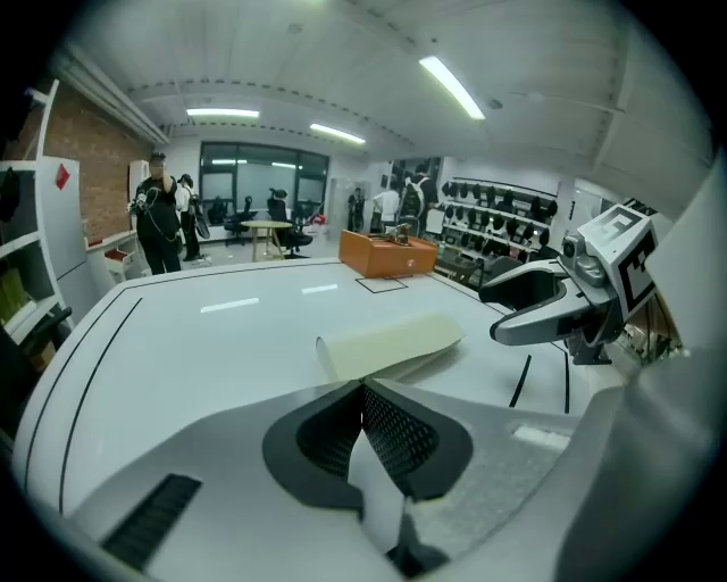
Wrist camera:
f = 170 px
Input: The spot at (x=483, y=340) is further than the case at (x=392, y=344) by how much?
Output: around 70 mm
Input: With the spot at (x=411, y=352) as zero, what's the depth of the spot at (x=481, y=319)?
Output: around 130 mm
Input: Please tell me the depth of the spot at (x=297, y=246) as seen from the camera.
Output: around 2528 mm
Input: distance camera the spot at (x=275, y=294)
Output: around 258 mm
Input: Distance of the case at (x=392, y=344) relative to the spot at (x=411, y=352)?
Output: around 19 mm
